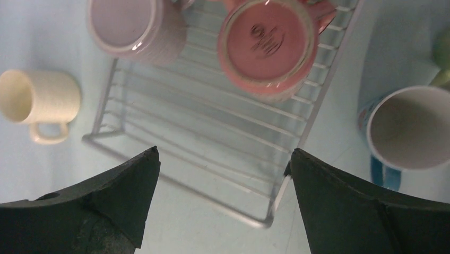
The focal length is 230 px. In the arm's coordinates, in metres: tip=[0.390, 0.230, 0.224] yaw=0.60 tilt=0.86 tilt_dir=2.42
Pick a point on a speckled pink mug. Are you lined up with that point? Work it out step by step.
Speckled pink mug: at (268, 42)
Where the gripper would land if it went straight down: (264, 129)
Gap right in the image ≈ 0.022 m
Gap up in the image ≈ 0.085 m
Image right, in the arm's axes = (cos(yaw), sin(yaw)) = (cos(0.60), sin(0.60)) = (0.825, 0.565)
Image up, in the arm's axes = (-sin(yaw), cos(yaw)) = (-0.565, 0.825)
Move = gap right × image right + gap up × image up = 0.022 × (0.825, 0.565) + 0.085 × (-0.565, 0.825) = (-0.030, 0.083) m
New position = tip + move = (0.390, 0.230) + (-0.030, 0.083) = (0.360, 0.313) m
Distance to move = √((-0.030)² + 0.083²) = 0.088 m
Lined up (within 0.02 m)? 0.088 ≥ 0.02, so no
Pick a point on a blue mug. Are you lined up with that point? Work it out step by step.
Blue mug: at (411, 129)
Where the gripper would land if it went straight down: (264, 129)
Gap right in the image ≈ 0.180 m
Gap up in the image ≈ 0.006 m
Image right, in the arm's axes = (cos(yaw), sin(yaw)) = (cos(0.60), sin(0.60)) = (0.825, 0.565)
Image up, in the arm's axes = (-sin(yaw), cos(yaw)) = (-0.565, 0.825)
Move = gap right × image right + gap up × image up = 0.180 × (0.825, 0.565) + 0.006 × (-0.565, 0.825) = (0.145, 0.107) m
New position = tip + move = (0.390, 0.230) + (0.145, 0.107) = (0.535, 0.337) m
Distance to move = √(0.145² + 0.107²) = 0.180 m
Lined up (within 0.02 m)? 0.180 ≥ 0.02, so no
